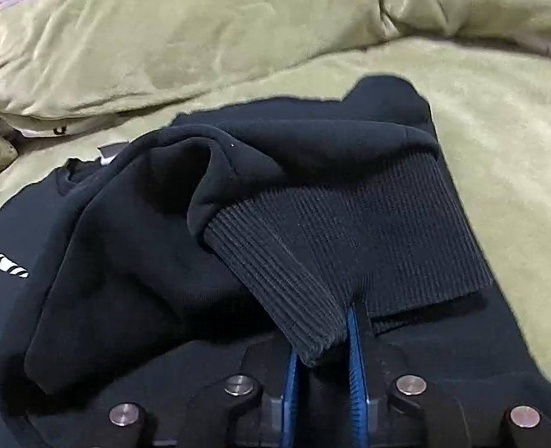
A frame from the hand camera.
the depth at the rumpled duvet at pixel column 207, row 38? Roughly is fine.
Its depth is about 0.42 m.
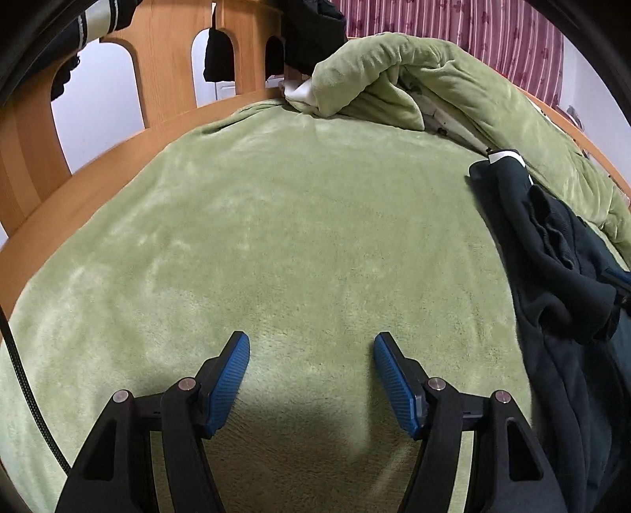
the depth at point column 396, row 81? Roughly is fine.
Its depth is about 0.36 m.
